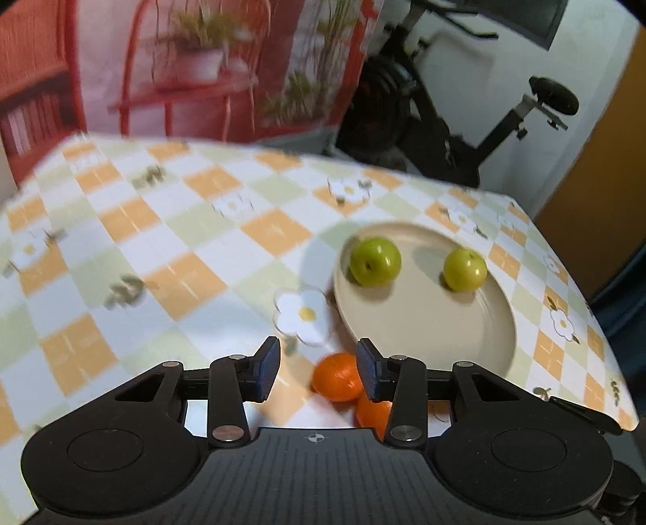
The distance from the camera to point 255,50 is 0.682 meters.
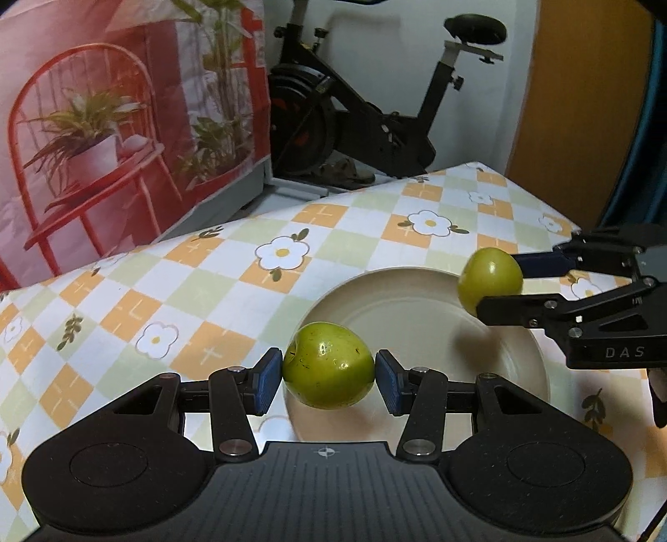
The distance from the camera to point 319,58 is 0.945 meters.
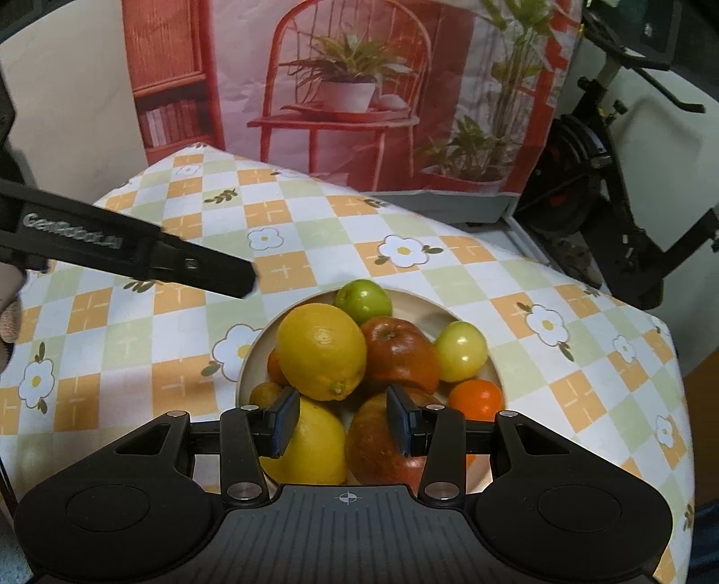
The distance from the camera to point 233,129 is 0.700 meters.
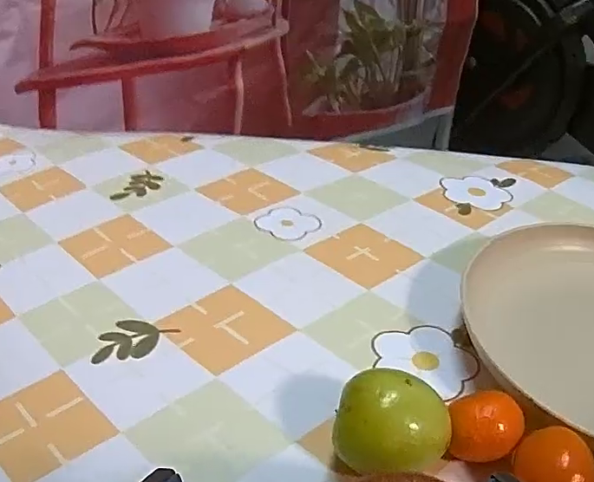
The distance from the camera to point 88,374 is 0.307 meters.
